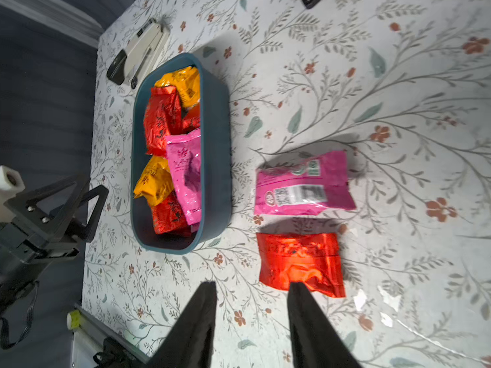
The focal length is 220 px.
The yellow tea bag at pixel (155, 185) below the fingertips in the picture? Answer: No.
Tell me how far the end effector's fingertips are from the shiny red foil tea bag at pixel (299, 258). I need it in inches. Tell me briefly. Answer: It's 5.4 inches.
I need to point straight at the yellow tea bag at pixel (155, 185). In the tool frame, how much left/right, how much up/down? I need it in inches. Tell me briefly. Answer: Shift 5.7 inches to the left and 3.0 inches down.
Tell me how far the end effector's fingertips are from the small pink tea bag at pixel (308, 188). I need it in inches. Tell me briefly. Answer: It's 4.5 inches.
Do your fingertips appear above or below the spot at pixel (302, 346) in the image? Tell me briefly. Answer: The fingertips appear above the spot at pixel (302, 346) in the image.
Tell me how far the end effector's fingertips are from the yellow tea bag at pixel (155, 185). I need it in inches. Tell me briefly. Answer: It's 10.4 inches.
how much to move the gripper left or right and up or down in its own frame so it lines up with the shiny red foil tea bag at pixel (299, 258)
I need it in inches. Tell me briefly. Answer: Shift 1.7 inches to the right and 3.4 inches down.
